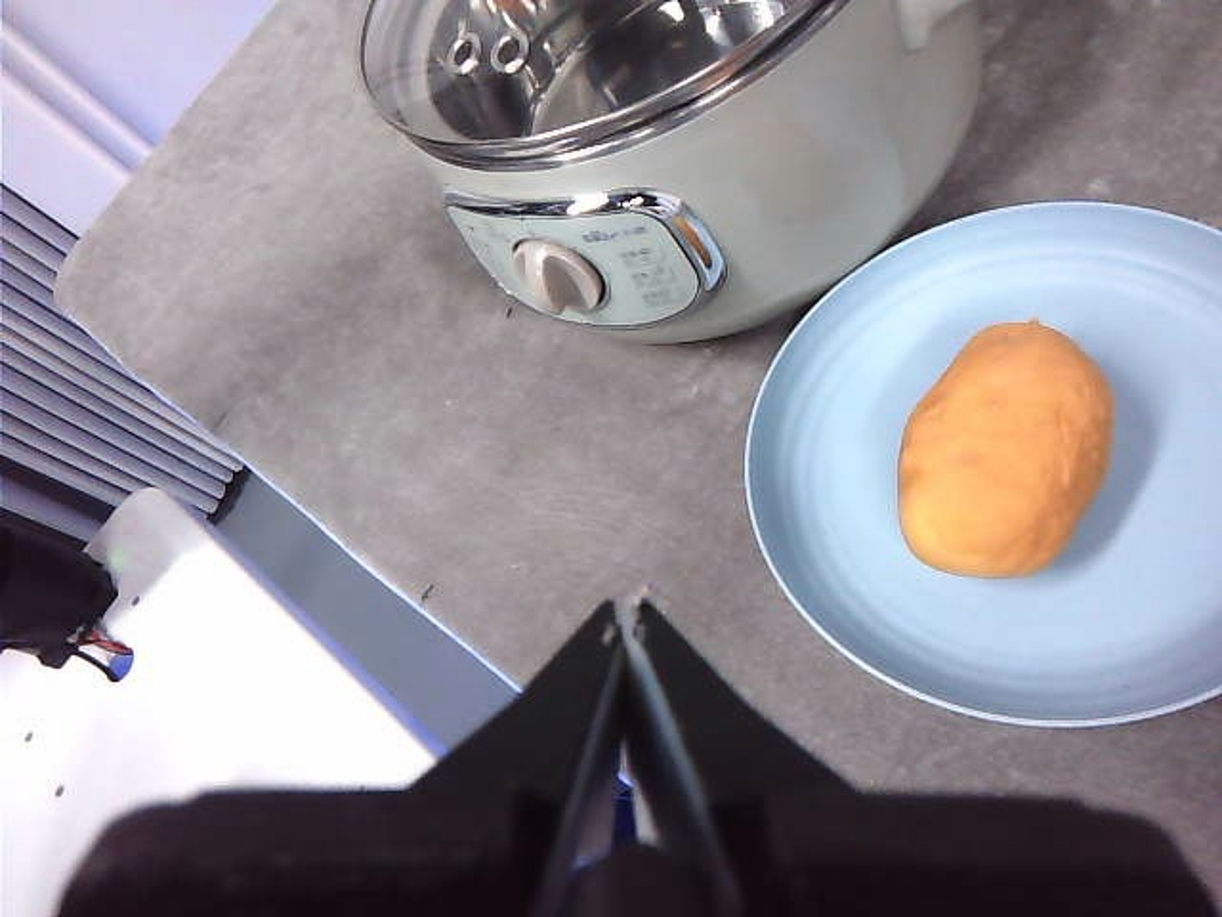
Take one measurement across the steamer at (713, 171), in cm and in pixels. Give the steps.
Actual size ≈ 20.6 cm
Endpoints: (434, 171), (942, 171)
Apparent size = 942 − 434 = 508 px
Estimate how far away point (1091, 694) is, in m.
0.273
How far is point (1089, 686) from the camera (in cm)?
27.5
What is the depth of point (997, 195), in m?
0.380
